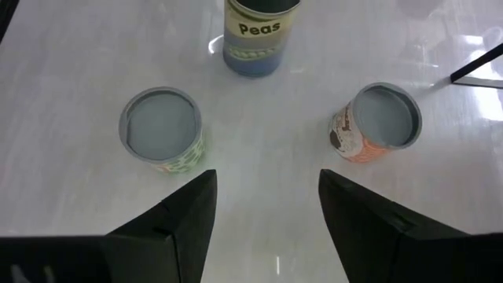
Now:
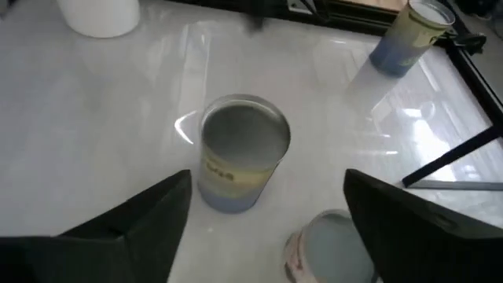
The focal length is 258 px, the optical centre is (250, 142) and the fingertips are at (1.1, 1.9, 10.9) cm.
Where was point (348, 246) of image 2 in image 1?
[391, 113]
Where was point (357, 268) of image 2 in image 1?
[397, 130]
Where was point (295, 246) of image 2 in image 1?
[343, 113]
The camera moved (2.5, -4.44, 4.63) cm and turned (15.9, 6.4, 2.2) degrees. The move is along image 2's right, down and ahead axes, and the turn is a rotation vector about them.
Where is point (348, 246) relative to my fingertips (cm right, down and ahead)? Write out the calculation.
In image 1: (391, 113)
Lens distortion: small
With the camera's turn undone = (391, 113) rotated by (-15.9, -6.4, -2.2) degrees = (356, 180)
Disparity in y = 180 − 246 = -66 px
Pixels from centre = 180 − 142 = 38 px
Depth = (focal length × move down − pixels from centre × move ahead) ÷ disparity = (258 × (-4.44) − 38 × 4.63) ÷ (-66) = (-1145.52 − 175.94) ÷ (-66) = -1321.46 ÷ (-66) = 20.0 cm
Right of the camera = (x − centre x) × depth ÷ focal length = (348 − 250) × 20.0 ÷ 258 = 7.6 cm
Down from the camera = (y − centre y) × depth ÷ focal length = (246 − 142) × 20.0 ÷ 258 = 8.1 cm
Offset = (right, down, depth) − fingertips = (7.6, 8.1, 20.0) − (1.1, 1.9, 10.9) = (6.5, 6.2, 9.1) cm
Is that point where the fingertips would close? no
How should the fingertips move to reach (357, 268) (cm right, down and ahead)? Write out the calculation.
In image 1: (397, 130)
Lens distortion: small
With the camera's turn undone = (397, 130) rotated by (-15.9, -6.4, -2.2) degrees = (364, 196)
Disparity in y = 196 − 268 = -72 px
Pixels from centre = 196 − 142 = 54 px
Depth = (focal length × move down − pixels from centre × move ahead) ÷ disparity = (258 × (-4.44) − 54 × 4.63) ÷ (-72) = (-1145.52 − 250.02) ÷ (-72) = -1395.54 ÷ (-72) = 19.4 cm
Right of the camera = (x − centre x) × depth ÷ focal length = (357 − 250) × 19.4 ÷ 258 = 8.0 cm
Down from the camera = (y − centre y) × depth ÷ focal length = (268 − 142) × 19.4 ÷ 258 = 9.5 cm
Offset = (right, down, depth) − fingertips = (8.0, 9.5, 19.4) − (1.1, 1.9, 10.9) = (6.9, 7.6, 8.5) cm
Is that point where the fingertips would close? no
